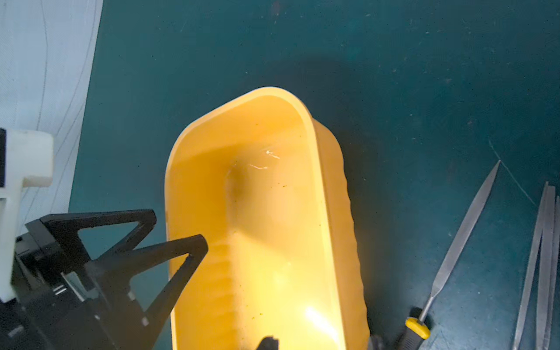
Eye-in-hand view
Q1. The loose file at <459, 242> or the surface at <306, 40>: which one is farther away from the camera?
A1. surface at <306, 40>

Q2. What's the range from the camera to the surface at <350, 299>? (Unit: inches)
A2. 7.4

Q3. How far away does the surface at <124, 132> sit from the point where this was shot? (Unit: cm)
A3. 46.9

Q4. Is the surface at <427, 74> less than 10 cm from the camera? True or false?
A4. false

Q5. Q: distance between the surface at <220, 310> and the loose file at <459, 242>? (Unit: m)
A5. 0.221

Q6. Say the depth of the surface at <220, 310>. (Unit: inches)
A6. 11.3

